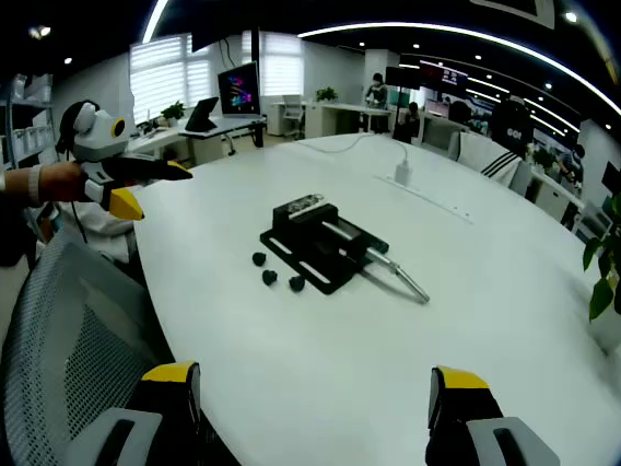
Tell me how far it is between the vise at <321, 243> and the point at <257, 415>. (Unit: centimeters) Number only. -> 21.6
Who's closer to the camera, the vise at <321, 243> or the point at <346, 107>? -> vise at <321, 243>
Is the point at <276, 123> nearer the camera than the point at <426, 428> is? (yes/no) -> No.
